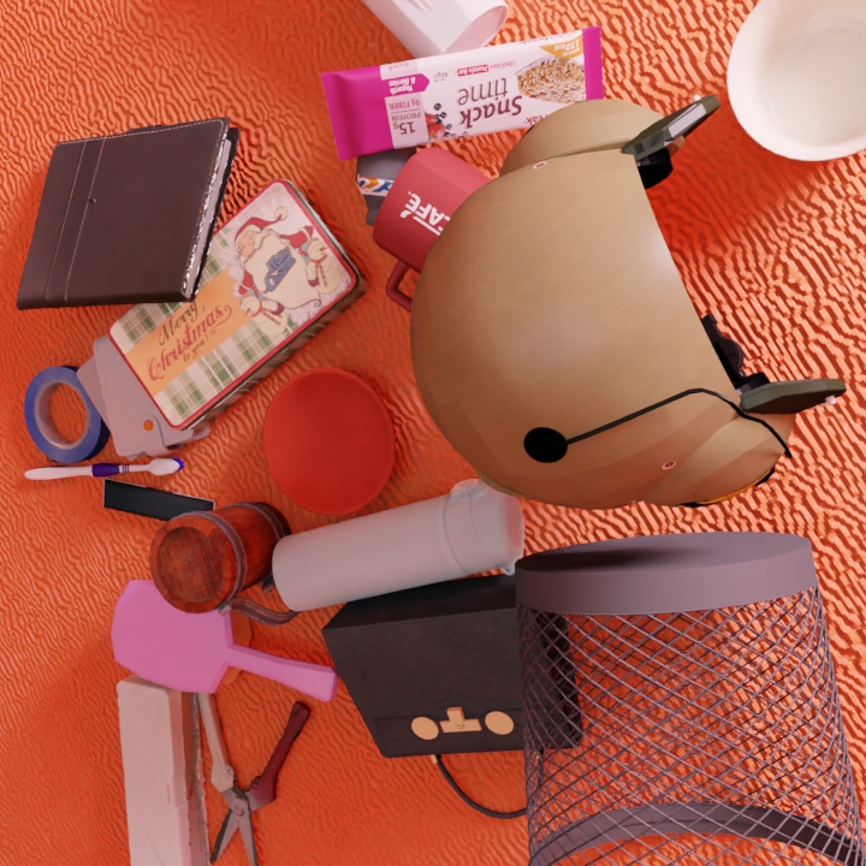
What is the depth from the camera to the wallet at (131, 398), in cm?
99.3
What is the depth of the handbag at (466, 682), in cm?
88.1
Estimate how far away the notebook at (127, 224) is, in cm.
94.2
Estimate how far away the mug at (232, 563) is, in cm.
92.3
